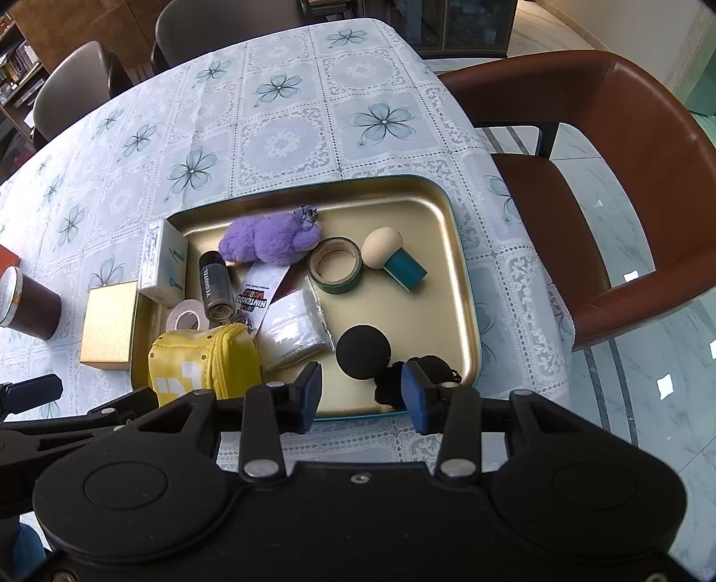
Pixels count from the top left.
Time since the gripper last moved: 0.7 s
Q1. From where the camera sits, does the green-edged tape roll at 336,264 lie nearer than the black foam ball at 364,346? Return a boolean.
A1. false

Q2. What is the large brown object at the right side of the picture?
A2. It is a chair with a curved back.

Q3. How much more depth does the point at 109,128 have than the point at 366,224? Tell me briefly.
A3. In this image, the point at 109,128 is behind the point at 366,224 by roughly 142 millimeters.

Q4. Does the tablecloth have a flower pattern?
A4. Yes, it does

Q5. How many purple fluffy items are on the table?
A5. Just one

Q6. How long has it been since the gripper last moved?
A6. It has been 0.7 s since the gripper last moved.

